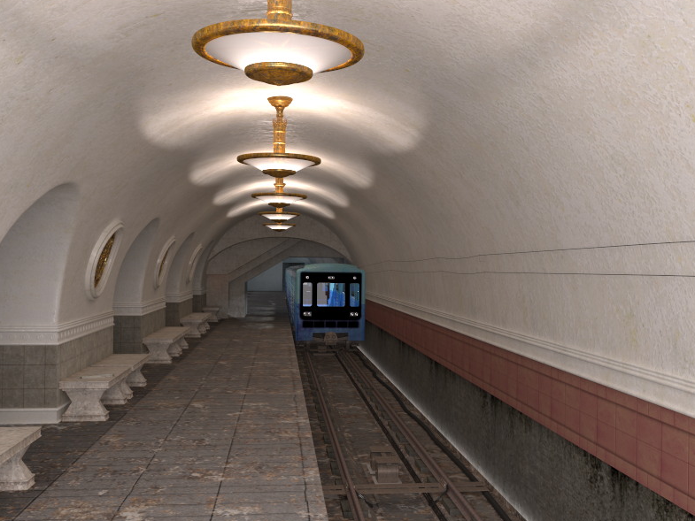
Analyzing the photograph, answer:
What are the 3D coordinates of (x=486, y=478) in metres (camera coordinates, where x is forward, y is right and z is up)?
(11.05, 1.98, -3.11)

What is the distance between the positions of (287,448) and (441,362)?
5696 mm

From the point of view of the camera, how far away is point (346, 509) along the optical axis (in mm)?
9438

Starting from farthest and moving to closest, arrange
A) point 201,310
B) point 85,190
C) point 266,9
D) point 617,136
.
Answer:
point 201,310, point 85,190, point 266,9, point 617,136

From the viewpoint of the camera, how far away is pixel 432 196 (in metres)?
11.3

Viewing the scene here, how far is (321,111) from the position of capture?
10.0m

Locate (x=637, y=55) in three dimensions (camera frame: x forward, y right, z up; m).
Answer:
(4.42, 1.66, 1.17)

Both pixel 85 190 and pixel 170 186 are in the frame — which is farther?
pixel 170 186

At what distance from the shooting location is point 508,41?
5441mm

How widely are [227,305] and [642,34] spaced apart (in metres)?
26.8

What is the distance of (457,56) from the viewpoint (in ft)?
20.5

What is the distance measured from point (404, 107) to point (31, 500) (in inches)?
205

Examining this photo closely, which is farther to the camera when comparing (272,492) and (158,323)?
(158,323)

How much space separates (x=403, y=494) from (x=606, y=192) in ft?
20.4

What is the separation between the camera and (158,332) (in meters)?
17.7

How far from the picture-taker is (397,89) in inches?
312

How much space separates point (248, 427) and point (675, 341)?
5.65 metres

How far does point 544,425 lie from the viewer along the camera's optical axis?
28.4 ft

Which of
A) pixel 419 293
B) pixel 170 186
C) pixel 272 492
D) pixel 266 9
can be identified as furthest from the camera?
pixel 419 293

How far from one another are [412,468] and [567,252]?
227 inches

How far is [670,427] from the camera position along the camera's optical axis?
18.5 ft

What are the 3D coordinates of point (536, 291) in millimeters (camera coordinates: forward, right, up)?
(8472, 2065, -338)

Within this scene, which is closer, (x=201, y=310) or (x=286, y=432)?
(x=286, y=432)
